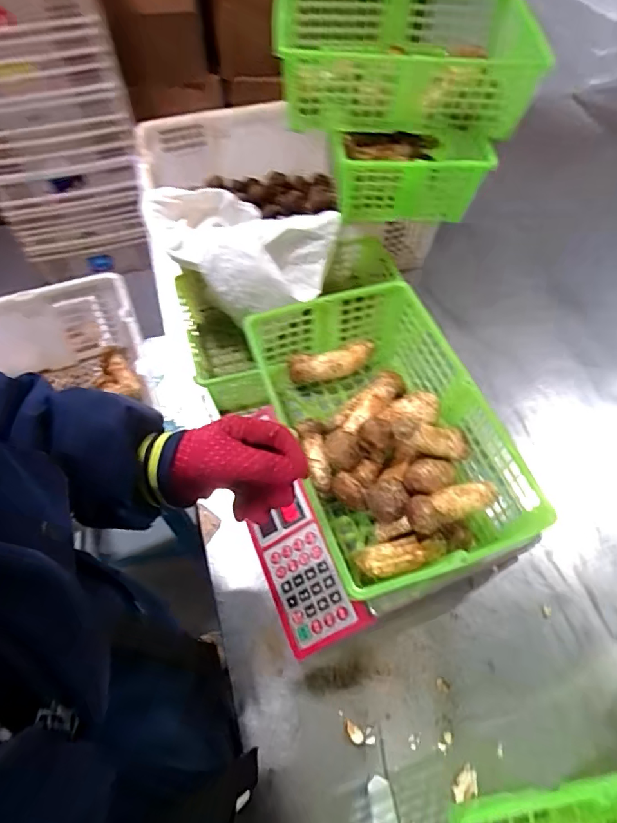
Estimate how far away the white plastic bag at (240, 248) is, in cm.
76.2
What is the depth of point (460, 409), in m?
0.519
